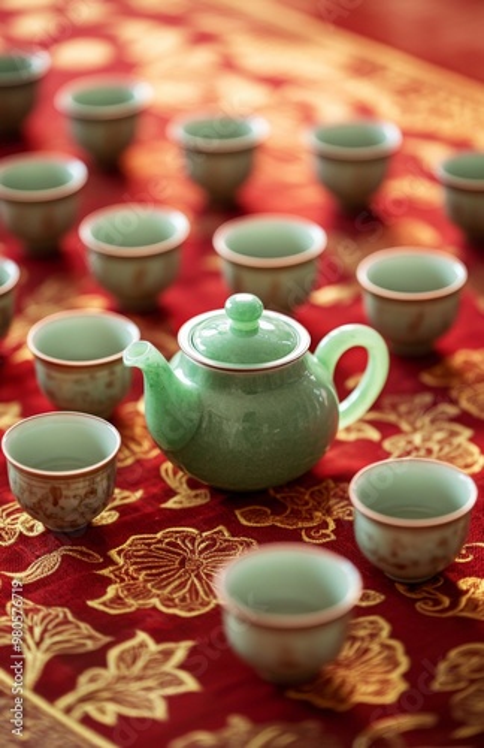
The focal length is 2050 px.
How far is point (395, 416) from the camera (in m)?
1.20
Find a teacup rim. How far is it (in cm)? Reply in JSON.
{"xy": [293, 617], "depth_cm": 95.4}
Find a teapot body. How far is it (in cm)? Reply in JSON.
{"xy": [256, 424], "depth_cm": 108.5}
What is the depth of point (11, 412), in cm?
120.6
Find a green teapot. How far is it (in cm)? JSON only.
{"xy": [253, 395], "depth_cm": 108.7}
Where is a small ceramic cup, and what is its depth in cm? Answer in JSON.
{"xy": [287, 608], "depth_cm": 99.2}
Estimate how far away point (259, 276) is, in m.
1.27
